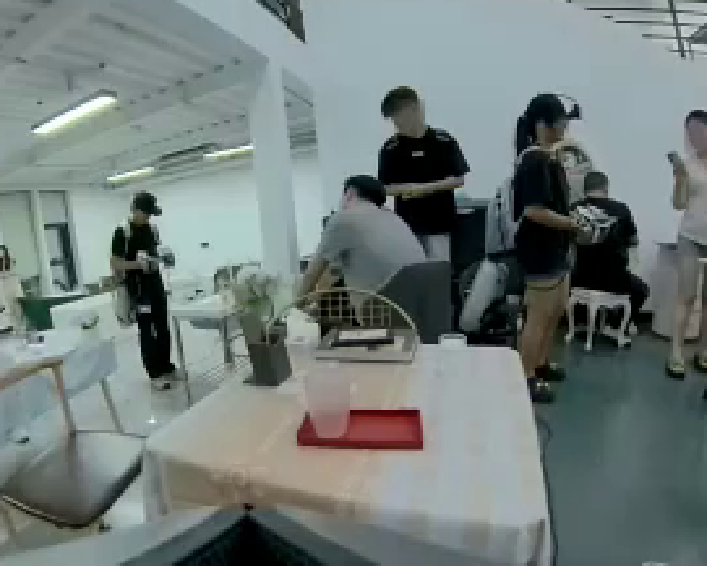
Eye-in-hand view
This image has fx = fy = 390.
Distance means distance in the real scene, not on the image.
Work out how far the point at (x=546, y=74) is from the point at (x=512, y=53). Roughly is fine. roughly 33 cm
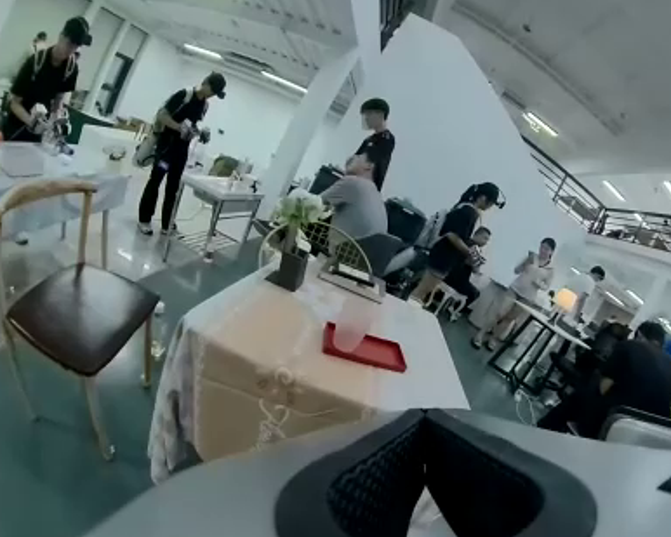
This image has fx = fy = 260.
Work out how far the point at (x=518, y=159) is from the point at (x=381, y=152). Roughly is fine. roughly 280 cm
